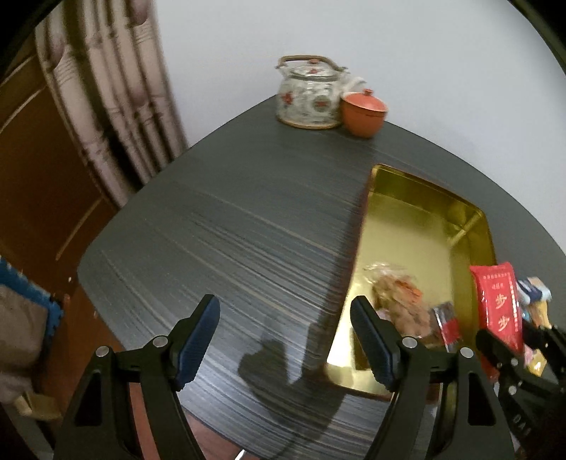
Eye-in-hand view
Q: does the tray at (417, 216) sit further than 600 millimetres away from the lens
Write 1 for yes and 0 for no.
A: 0
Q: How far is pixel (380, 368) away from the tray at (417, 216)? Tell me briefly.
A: It's about 243 millimetres.
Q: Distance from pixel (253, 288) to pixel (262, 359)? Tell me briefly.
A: That's roughly 67 millimetres.
